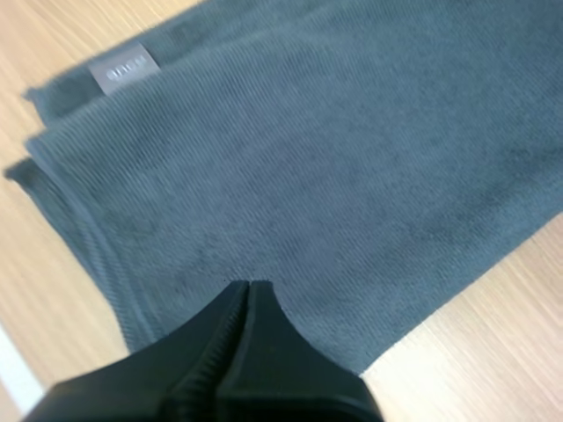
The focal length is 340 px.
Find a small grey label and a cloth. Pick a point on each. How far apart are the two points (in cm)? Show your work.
Small grey label: at (126, 71), depth ≈ 18.9 cm
Cloth: at (334, 158), depth ≈ 18.1 cm
Difference in the image plane ≈ 12.5 cm
Depth difference = 18.9 - 18.1 = 0.8 cm
Total distance = √(difference in the image plane² + depth difference²) = √(12.5² + 0.8²) = 12.5 cm
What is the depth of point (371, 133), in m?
0.18
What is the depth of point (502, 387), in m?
0.17
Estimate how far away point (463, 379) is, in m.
0.17
